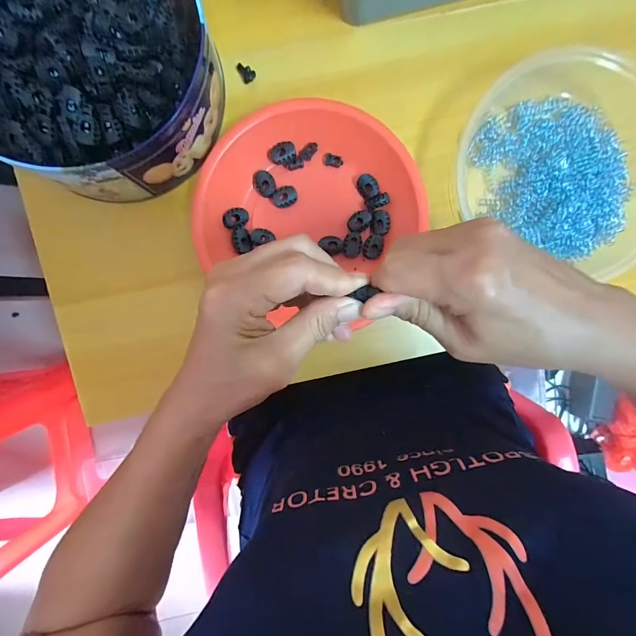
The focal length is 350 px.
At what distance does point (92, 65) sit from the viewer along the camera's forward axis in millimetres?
246

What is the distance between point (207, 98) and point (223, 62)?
0.222 ft

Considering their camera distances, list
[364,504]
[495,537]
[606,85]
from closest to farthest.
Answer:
1. [495,537]
2. [364,504]
3. [606,85]

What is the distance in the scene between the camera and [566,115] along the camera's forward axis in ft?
1.022

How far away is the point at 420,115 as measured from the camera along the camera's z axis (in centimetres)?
31.5

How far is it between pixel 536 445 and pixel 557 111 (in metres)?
0.349

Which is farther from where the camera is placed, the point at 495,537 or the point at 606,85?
the point at 606,85

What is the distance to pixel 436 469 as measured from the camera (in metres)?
0.218

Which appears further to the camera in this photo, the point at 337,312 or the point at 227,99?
the point at 227,99

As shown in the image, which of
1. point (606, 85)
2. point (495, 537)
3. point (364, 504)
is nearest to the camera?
point (495, 537)

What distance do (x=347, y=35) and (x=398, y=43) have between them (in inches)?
1.80

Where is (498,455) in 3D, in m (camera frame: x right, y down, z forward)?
(0.115, 0.088, 0.220)

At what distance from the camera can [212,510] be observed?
396mm

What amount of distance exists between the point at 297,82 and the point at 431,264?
247 millimetres

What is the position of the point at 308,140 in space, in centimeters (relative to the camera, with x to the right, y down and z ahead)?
(-0.9, -15.7, 30.5)

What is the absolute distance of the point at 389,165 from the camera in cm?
30.0

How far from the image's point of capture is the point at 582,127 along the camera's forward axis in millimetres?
310

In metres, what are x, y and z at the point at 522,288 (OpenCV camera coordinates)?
(0.096, -0.014, 0.163)

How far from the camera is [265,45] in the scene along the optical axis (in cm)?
30.5

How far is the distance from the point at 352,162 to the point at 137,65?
179 mm

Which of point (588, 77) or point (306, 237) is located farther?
point (588, 77)

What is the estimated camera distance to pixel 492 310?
0.163 metres

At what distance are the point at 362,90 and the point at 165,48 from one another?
166mm
